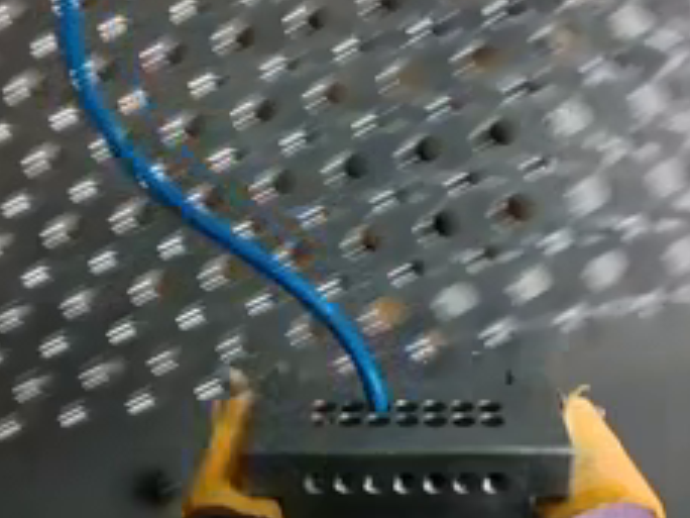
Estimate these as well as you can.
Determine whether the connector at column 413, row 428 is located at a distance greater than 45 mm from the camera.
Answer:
Yes.
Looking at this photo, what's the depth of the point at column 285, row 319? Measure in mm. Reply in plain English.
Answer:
244 mm from the camera.
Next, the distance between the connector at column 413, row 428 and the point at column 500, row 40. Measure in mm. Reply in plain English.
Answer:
About 147 mm, straight-line.
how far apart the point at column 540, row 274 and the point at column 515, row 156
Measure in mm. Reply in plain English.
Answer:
Around 31 mm.
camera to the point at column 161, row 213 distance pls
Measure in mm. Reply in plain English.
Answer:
Close to 249 mm.
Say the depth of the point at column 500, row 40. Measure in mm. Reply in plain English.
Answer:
The camera is 232 mm from the point at column 500, row 40.
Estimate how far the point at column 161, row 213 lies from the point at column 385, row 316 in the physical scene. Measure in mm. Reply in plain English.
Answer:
Close to 67 mm.
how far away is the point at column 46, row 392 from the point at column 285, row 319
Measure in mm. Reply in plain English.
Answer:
About 71 mm apart.
